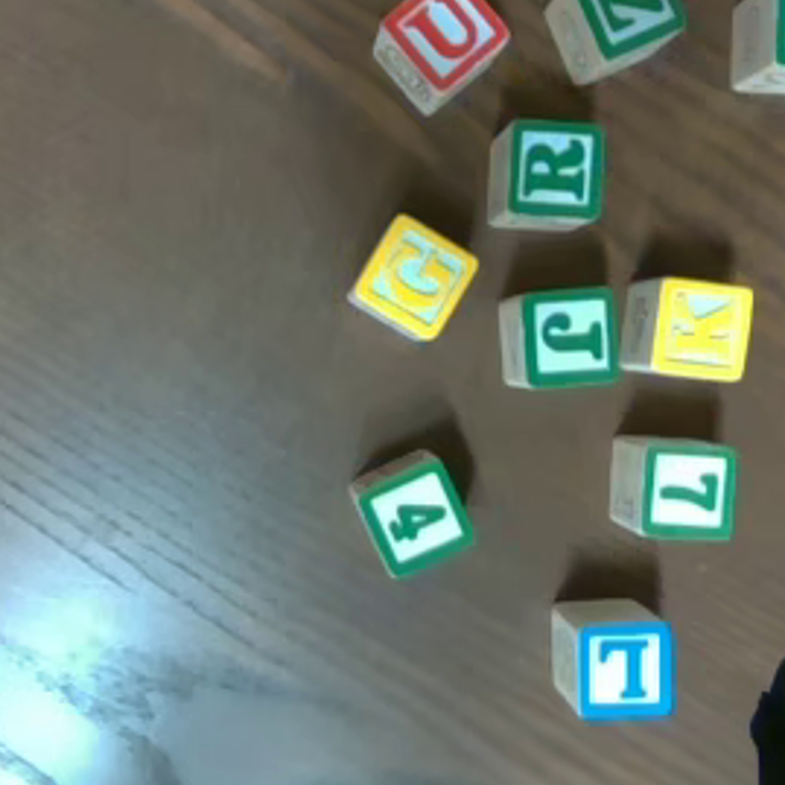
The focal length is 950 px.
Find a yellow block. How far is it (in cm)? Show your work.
Position in the image: (418, 272)
Opposite edges: (390, 322), (439, 236)
Apparent size = √((439 - 390)² + (322 - 236)²) = 99 px
Real size ≈ 3.1 cm
Depth = focal length · real size / apparent size = 950 · 3.1 / 99 = 29.7 cm
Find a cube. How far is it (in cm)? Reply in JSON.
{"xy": [614, 13], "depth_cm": 29.7}
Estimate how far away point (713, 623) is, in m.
0.333
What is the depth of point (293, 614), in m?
0.330
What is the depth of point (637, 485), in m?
0.308
